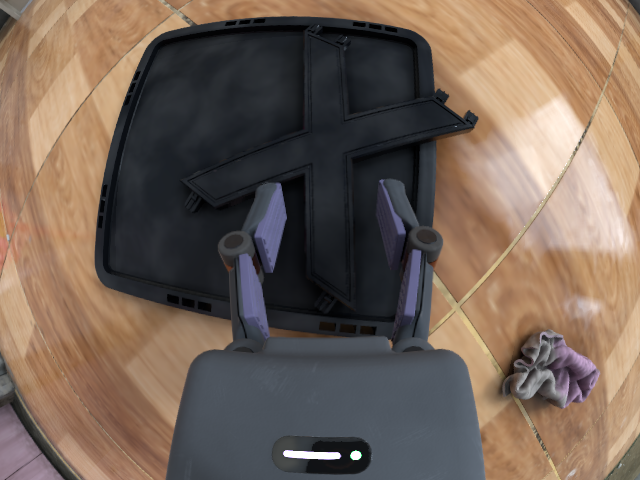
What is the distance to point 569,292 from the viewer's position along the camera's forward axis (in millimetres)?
167

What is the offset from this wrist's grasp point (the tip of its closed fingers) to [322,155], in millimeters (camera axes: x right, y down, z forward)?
(-4, -35, 13)

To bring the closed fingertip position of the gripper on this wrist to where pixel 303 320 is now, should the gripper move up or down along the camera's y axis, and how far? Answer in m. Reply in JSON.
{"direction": "down", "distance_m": 0.064}

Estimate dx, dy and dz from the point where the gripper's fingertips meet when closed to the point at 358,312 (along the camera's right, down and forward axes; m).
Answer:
(0.019, 0.061, 0.026)

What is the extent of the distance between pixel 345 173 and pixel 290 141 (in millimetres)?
39

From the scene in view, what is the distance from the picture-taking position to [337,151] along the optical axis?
0.484ft

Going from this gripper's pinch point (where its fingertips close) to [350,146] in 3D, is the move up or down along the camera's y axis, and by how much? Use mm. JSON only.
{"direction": "up", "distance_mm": 41}

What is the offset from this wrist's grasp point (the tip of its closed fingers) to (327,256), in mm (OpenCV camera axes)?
(-1, 24, 12)

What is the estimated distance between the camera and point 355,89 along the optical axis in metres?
0.162

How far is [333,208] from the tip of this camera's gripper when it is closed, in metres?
0.013

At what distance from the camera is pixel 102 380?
0.178 m

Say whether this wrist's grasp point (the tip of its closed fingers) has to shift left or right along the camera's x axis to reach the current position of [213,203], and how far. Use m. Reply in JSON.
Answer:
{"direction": "left", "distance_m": 0.072}

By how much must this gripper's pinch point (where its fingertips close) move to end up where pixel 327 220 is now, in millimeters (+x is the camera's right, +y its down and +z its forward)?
(-1, 3, 12)

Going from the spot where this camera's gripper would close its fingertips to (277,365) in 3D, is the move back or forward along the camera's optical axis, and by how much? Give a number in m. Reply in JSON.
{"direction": "back", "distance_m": 0.082}

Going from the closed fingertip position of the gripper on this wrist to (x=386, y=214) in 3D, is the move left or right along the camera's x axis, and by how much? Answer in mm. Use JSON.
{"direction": "right", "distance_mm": 26}

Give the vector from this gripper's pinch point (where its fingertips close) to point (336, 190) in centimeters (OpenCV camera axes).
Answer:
(0.4, -1.4, 1.2)

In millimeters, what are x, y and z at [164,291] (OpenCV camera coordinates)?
(-109, 36, 157)

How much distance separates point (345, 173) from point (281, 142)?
0.144 ft

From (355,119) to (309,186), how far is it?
5.1 centimetres

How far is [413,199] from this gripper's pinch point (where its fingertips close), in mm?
61
